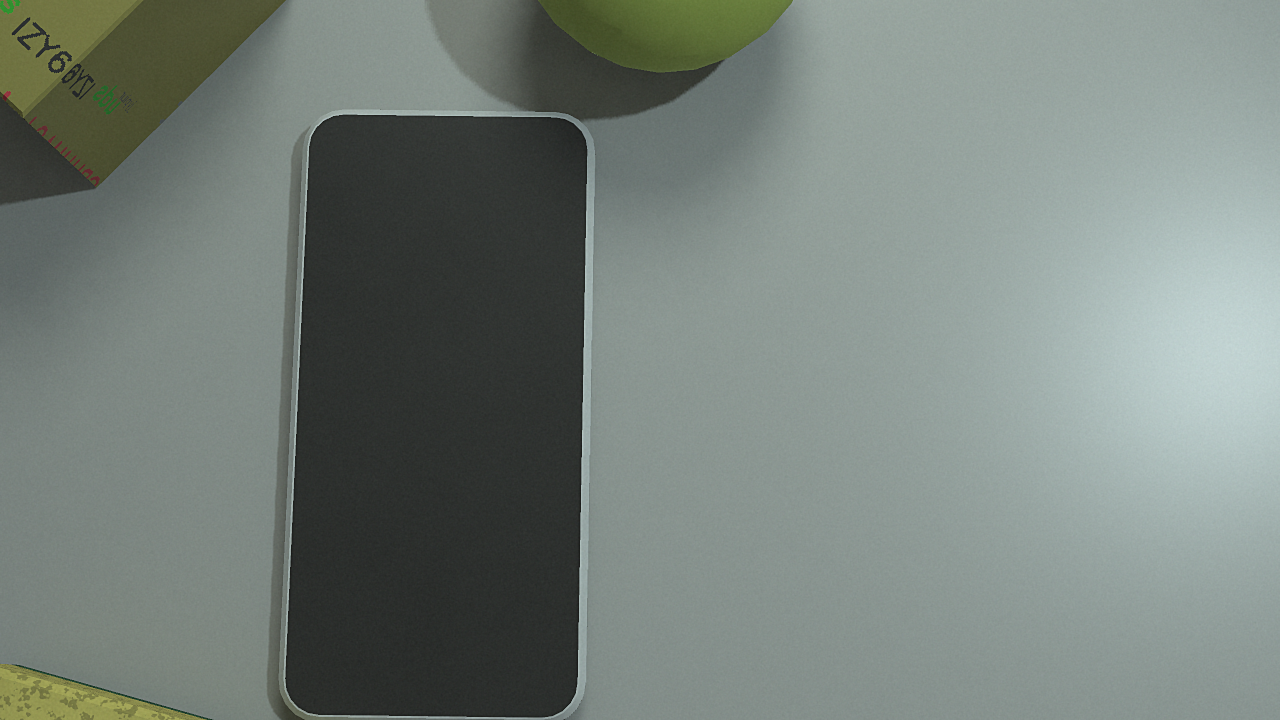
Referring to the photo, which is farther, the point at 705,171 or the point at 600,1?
the point at 705,171

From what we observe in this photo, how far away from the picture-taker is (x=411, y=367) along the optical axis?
0.491 meters

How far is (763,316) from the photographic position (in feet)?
1.647

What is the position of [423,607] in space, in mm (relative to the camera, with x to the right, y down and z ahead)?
(-55, 63, 480)

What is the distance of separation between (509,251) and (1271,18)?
0.217 meters

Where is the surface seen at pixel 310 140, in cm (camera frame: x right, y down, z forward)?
(-8.7, -5.8, 50.2)

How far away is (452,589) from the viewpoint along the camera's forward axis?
18.93 inches

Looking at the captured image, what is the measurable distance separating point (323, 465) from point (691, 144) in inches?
5.11

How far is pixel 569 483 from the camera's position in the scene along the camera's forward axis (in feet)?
1.594

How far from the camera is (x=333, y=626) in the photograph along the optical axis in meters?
0.479

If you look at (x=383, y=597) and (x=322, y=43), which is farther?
(x=322, y=43)

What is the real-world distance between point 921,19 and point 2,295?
10.14 inches

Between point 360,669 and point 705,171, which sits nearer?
point 360,669

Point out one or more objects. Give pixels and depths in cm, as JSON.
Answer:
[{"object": "phone", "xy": [440, 418], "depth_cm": 48.9}]

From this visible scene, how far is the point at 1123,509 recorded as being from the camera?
493 mm

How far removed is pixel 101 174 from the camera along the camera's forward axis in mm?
503

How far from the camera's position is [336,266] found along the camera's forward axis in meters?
0.496

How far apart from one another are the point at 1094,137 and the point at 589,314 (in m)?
0.145
